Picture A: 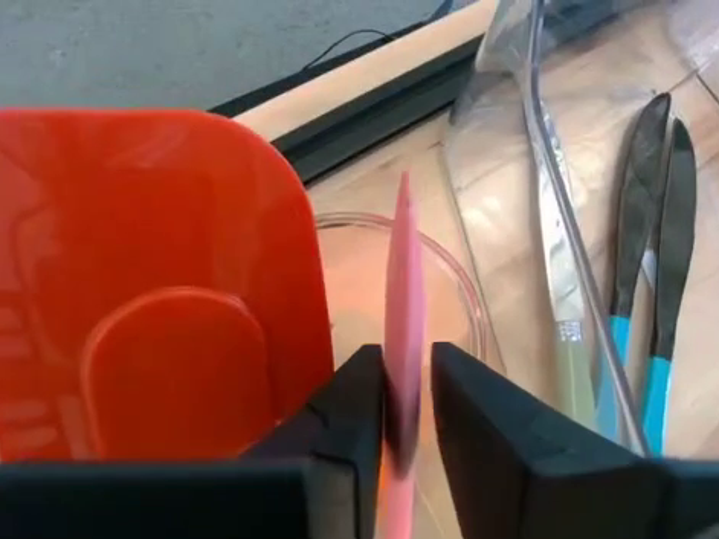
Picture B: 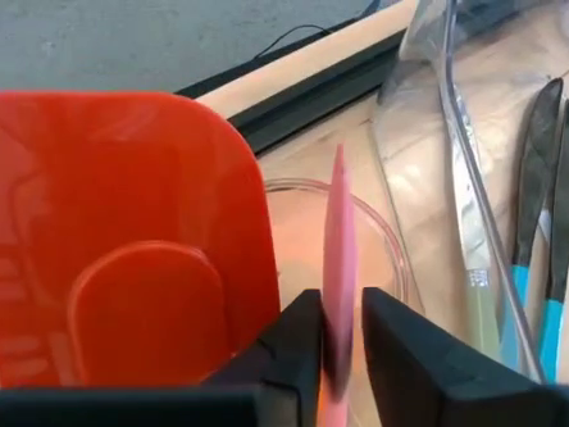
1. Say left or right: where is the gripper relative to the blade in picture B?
Left.
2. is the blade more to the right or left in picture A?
Right.
